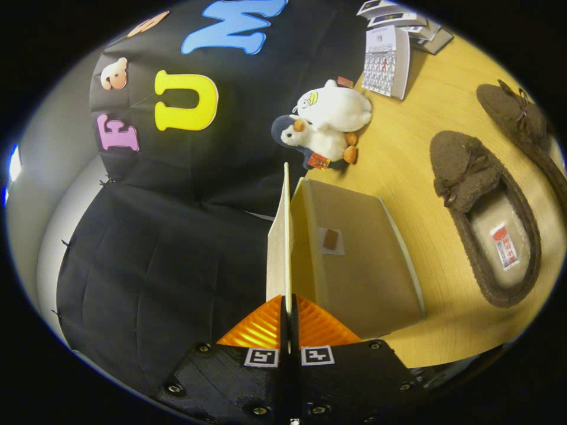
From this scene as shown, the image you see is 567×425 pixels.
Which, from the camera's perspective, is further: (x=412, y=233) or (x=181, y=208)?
(x=181, y=208)

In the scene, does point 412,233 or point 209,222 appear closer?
point 412,233

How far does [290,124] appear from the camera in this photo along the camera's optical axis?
438 mm

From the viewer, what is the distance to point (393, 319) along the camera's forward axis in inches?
6.81

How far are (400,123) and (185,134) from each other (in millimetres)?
785

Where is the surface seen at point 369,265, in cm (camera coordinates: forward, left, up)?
(22.0, -10.9, -7.7)

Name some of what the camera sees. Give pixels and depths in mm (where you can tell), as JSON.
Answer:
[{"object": "pale cardboard box", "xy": [354, 260], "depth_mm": 219}, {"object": "table", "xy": [419, 118], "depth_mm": 252}, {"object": "desk calendar", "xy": [387, 59]}, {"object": "storage box lid", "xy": [279, 235]}]

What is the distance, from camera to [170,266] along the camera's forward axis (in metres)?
0.752

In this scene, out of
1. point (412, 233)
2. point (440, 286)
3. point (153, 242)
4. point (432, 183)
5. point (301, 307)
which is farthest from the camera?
point (153, 242)

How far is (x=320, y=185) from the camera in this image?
0.985 feet

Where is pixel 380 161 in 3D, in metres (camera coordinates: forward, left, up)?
(0.373, -0.211, 0.130)

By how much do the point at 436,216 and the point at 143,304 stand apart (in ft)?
3.342

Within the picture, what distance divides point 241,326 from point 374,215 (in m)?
0.284

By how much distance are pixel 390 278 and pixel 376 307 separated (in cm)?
5.6

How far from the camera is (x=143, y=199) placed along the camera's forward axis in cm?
88.4

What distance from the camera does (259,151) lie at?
0.787 meters

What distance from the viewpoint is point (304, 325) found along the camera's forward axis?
0.305ft

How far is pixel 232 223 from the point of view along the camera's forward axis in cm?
99.6
